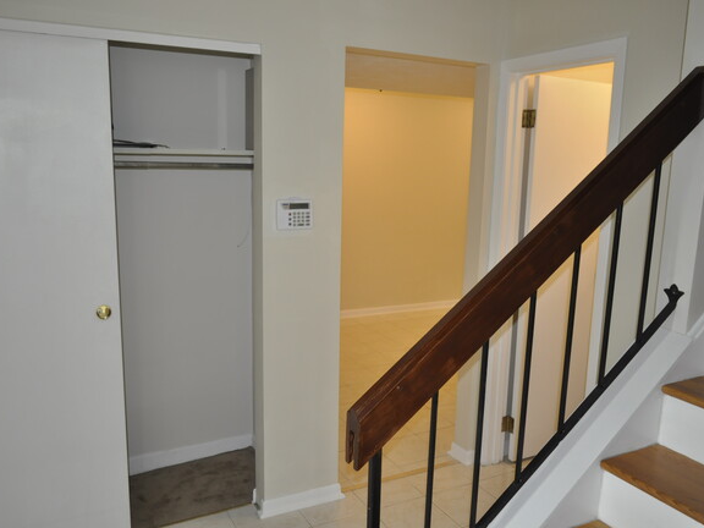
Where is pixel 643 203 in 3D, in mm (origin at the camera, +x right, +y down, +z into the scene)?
(1231, -255, 2457)

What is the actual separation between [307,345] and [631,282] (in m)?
1.52

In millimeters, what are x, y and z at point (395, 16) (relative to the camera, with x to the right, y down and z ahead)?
(212, -1207, 2857)

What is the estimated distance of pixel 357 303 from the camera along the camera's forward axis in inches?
260

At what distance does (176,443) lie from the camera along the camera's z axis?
3465mm

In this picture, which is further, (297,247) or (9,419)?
(297,247)

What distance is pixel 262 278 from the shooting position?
2.75 metres

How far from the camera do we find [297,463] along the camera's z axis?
2981 millimetres

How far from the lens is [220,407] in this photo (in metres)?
3.56

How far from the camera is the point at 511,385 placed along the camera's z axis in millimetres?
3498

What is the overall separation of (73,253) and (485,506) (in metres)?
2.33

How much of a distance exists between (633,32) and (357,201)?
13.4 ft

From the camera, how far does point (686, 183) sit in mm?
1733

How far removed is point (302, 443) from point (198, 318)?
0.98 metres

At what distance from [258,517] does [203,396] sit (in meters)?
0.86

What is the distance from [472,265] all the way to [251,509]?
1.79m

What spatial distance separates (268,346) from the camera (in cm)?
281

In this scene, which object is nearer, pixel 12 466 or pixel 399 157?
pixel 12 466

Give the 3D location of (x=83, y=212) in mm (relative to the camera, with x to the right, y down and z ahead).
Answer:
(-1083, -210, 2383)

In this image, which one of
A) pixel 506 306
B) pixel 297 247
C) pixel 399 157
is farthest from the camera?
pixel 399 157

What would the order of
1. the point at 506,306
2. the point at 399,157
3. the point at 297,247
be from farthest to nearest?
1. the point at 399,157
2. the point at 297,247
3. the point at 506,306

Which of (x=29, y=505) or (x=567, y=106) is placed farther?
(x=567, y=106)

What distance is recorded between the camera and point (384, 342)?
5.78 meters
